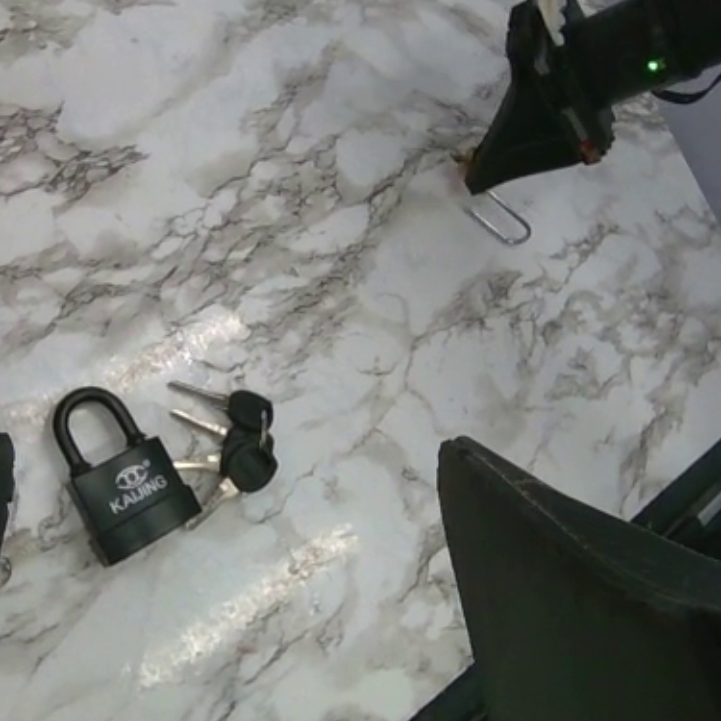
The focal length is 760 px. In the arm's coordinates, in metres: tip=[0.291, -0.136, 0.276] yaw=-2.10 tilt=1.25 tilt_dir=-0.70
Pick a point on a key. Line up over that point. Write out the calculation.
Key: pixel (247, 408)
Going straight down, the gripper lands at: (12, 557)
Gap right in the image: about 0.122 m
Gap up in the image: about 0.086 m
Image right, in the arm's axes = (cos(yaw), sin(yaw)) = (cos(-2.10), sin(-2.10)) = (-0.505, -0.863)
Image up, in the arm's axes = (-sin(yaw), cos(yaw)) = (0.863, -0.505)
Move = gap right * image right + gap up * image up = 0.122 * (-0.505, -0.863) + 0.086 * (0.863, -0.505) = (0.013, -0.149) m
Target = tip + move = (0.291, -0.136) + (0.013, -0.149) = (0.304, -0.285) m
Distance to move = sqrt(0.013^2 + (-0.149)^2) = 0.150 m
Lined up to begin with (within 0.02 m)? 0.150 >= 0.02, so no
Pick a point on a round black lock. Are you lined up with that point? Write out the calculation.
Round black lock: pixel (131, 497)
Going straight down, the gripper lands at: (12, 557)
Gap right in the image: about 0.051 m
Gap up in the image: about 0.029 m
Image right, in the arm's axes = (cos(yaw), sin(yaw)) = (cos(-2.10), sin(-2.10)) = (-0.505, -0.863)
Image up, in the arm's axes = (-sin(yaw), cos(yaw)) = (0.863, -0.505)
Move = gap right * image right + gap up * image up = 0.051 * (-0.505, -0.863) + 0.029 * (0.863, -0.505) = (-0.001, -0.059) m
Target = tip + move = (0.291, -0.136) + (-0.001, -0.059) = (0.290, -0.195) m
Distance to move = sqrt((-0.001)^2 + (-0.059)^2) = 0.059 m
Lined up (within 0.02 m)? 0.059 >= 0.02, so no
